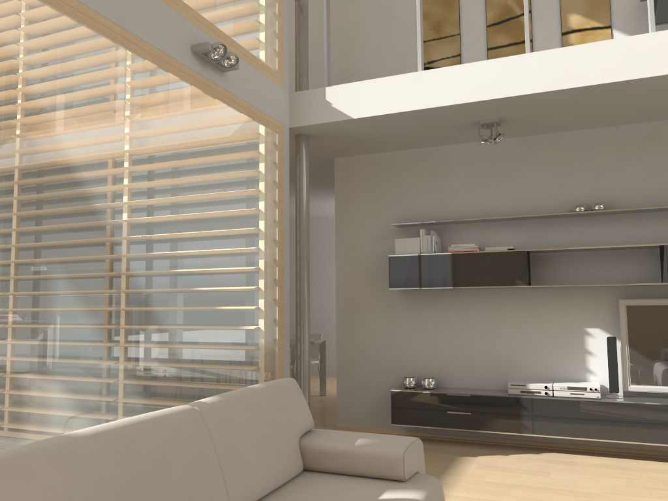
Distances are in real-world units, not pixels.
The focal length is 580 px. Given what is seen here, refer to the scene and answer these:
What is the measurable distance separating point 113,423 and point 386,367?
151 inches

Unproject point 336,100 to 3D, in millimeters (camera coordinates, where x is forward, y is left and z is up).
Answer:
(4704, -19, 1217)

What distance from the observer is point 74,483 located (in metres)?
1.61

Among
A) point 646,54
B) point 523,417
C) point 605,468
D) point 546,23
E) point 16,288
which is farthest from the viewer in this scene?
point 546,23

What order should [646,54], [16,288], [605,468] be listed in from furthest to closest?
1. [605,468]
2. [646,54]
3. [16,288]

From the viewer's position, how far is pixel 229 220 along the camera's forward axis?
395 centimetres

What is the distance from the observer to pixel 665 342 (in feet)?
14.9

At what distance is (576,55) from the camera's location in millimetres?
4011

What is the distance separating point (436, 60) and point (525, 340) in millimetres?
2737

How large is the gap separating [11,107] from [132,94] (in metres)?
0.77

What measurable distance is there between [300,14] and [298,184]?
5.01 ft

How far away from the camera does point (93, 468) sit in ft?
5.54

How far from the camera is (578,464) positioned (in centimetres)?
438

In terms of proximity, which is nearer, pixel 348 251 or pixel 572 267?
pixel 572 267

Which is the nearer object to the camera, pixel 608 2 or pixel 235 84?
pixel 235 84

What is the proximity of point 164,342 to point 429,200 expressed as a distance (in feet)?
9.97

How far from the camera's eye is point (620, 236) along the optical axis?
4806 mm

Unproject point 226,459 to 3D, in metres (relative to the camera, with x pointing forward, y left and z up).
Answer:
(2.22, 0.41, -0.80)

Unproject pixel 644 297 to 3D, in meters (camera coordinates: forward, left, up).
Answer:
(4.70, -2.52, -0.38)

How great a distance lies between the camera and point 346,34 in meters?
5.94

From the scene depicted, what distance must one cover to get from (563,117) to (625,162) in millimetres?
698

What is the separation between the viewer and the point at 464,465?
172 inches

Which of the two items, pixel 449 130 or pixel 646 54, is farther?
pixel 449 130
